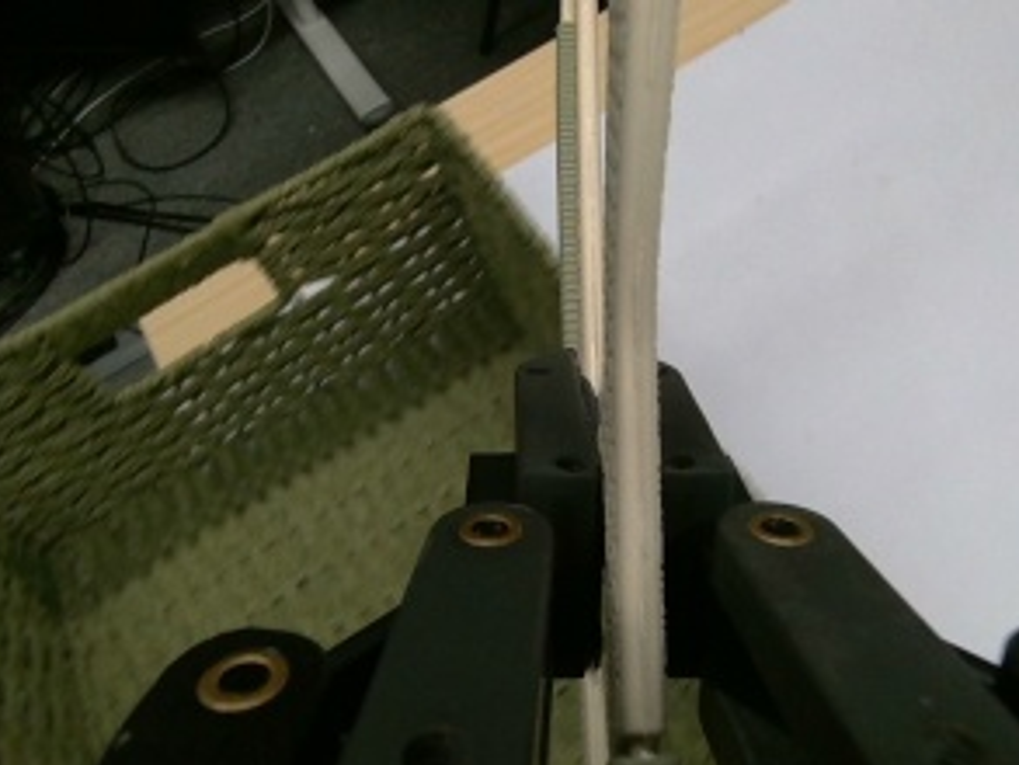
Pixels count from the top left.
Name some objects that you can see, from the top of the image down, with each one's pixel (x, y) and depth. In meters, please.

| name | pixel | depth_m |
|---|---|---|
| black cable | [64, 165] | 1.551 |
| black cable | [95, 210] | 1.457 |

